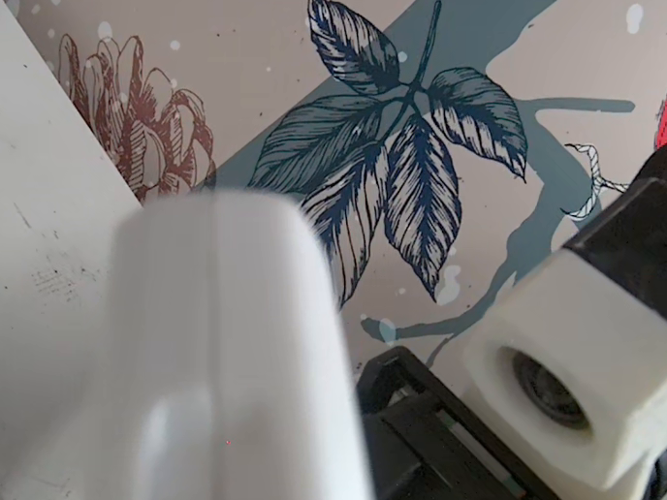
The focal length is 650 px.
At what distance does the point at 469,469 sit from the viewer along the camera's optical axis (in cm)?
18.1

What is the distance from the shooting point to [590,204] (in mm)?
709

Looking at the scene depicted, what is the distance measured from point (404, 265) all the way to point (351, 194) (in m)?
0.09

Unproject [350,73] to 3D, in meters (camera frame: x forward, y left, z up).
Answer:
(0.705, -0.011, 0.171)

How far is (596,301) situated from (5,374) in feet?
1.12

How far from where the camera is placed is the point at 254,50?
0.71 m

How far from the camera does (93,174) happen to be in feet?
2.05

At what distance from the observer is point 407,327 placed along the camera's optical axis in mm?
752

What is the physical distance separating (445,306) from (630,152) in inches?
8.88

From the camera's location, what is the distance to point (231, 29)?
709mm

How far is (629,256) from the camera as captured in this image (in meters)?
0.13

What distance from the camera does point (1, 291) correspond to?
0.40 metres

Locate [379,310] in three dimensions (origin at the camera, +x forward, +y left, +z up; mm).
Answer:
(752, -45, -66)

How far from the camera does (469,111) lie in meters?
0.70

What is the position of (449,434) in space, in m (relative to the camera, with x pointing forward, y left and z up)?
(0.188, -0.031, -0.049)

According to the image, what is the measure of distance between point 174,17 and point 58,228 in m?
0.30
